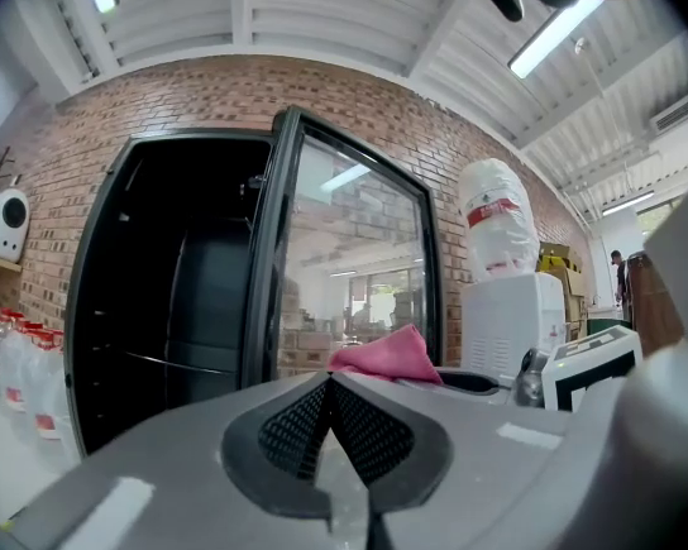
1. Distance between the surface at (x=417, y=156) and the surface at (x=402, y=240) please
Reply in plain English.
Close to 87.6 centimeters.
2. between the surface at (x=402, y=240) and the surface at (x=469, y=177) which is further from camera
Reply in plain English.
That's the surface at (x=469, y=177).
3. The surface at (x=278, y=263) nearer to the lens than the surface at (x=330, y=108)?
Yes
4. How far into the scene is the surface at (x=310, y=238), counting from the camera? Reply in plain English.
About 27.1 centimeters from the camera.
